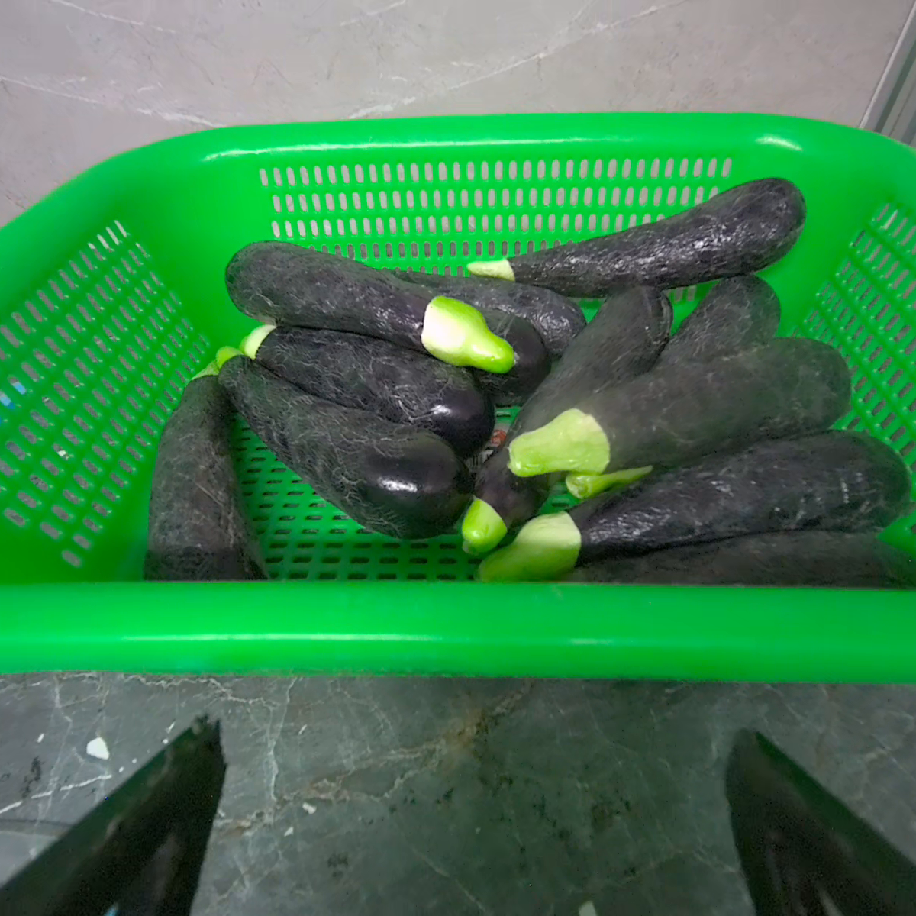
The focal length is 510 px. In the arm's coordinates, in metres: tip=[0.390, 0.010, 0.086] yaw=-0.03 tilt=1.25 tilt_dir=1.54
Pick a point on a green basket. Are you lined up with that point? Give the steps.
Green basket: pixel (488, 635)
Going straight down, the gripper lands at: (486, 844)
Gap right in the image ≈ 0.001 m
Gap up in the image ≈ 0.011 m
Image right, in the arm's axes = (cos(yaw), sin(yaw)) = (cos(-0.03), sin(-0.03)) = (1.000, -0.030)
Image up, in the arm's axes = (-sin(yaw), cos(yaw)) = (0.030, 1.000)
Move = gap right * image right + gap up * image up = 0.001 * (1.000, -0.030) + 0.011 * (0.030, 1.000) = (0.001, 0.011) m
Goal = tip + move = (0.390, 0.010) + (0.001, 0.011) = (0.391, 0.021) m
Distance to move = sqrt(0.001^2 + 0.011^2) = 0.011 m
Lined up (within 0.02 m)? 0.011 < 0.02, so yes
